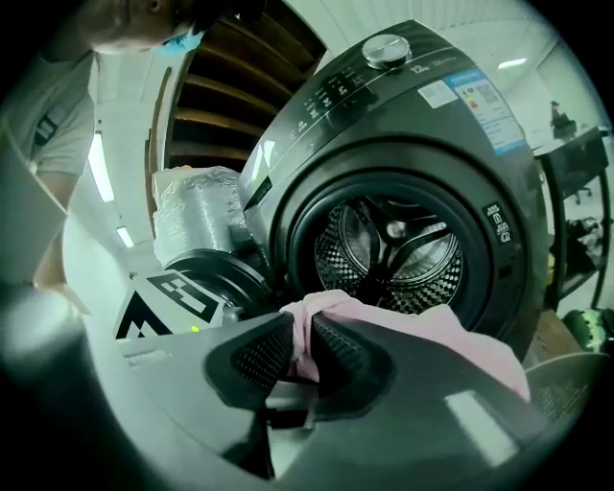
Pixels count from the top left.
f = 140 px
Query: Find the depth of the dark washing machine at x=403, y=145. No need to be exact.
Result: 14 centimetres
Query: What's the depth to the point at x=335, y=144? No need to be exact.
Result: 18 centimetres
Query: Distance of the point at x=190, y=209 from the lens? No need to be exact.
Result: 46 centimetres
